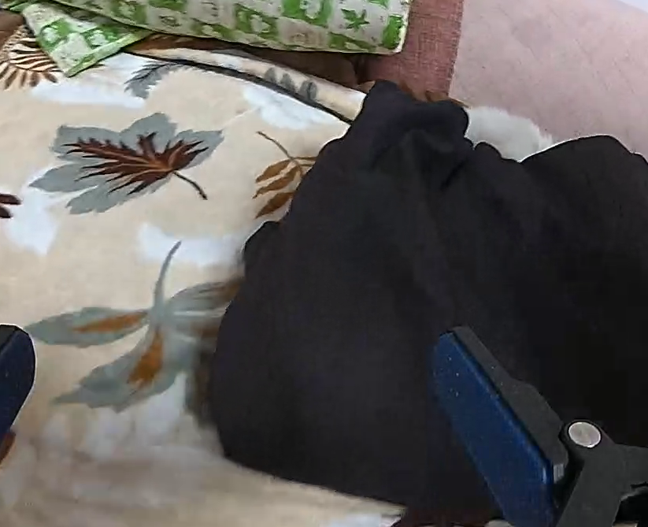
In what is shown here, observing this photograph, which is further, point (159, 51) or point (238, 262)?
point (159, 51)

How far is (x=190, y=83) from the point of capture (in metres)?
0.455

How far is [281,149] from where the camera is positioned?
1.408ft

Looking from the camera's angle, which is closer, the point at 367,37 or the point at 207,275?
the point at 207,275

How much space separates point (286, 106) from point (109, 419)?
1.131 feet

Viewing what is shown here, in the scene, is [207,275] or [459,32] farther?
[459,32]

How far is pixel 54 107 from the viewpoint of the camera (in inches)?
15.72

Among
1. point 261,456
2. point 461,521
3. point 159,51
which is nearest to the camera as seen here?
point 261,456

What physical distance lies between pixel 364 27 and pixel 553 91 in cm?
24.8

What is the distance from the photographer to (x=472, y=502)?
0.710 feet

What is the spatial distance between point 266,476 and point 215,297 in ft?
0.408

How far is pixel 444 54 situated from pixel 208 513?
48.3cm

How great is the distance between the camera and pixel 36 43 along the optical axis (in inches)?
17.49

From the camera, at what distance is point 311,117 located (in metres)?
0.464

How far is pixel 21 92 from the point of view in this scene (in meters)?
0.403

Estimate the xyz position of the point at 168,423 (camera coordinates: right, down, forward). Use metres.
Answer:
(-0.078, 0.087, 0.238)

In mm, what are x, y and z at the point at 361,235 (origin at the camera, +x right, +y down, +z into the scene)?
(18, -14, 241)

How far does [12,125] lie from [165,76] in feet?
0.551

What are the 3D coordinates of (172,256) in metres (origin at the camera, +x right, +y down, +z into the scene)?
(-0.103, -0.004, 0.321)

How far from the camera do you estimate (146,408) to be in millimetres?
241

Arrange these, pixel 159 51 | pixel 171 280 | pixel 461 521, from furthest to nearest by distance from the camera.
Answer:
pixel 159 51
pixel 171 280
pixel 461 521

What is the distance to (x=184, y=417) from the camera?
244 millimetres

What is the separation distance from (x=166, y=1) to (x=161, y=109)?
110 mm
